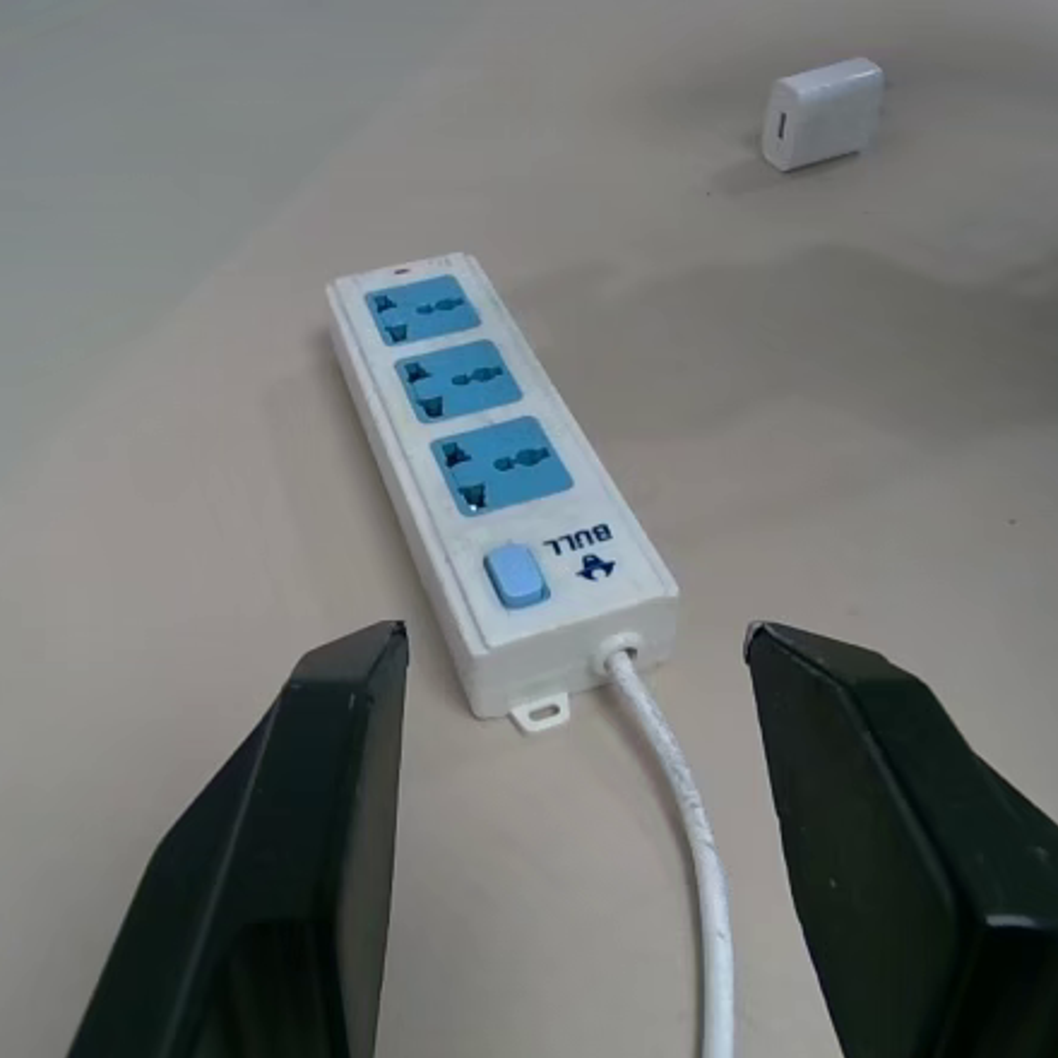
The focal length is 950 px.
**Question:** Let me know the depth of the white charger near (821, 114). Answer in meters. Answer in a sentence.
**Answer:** From where the picture was taken, the white charger near (821, 114) is about 0.391 m away.

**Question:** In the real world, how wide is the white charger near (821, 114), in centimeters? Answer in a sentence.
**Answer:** The true width of the white charger near (821, 114) is 5.2 cm.

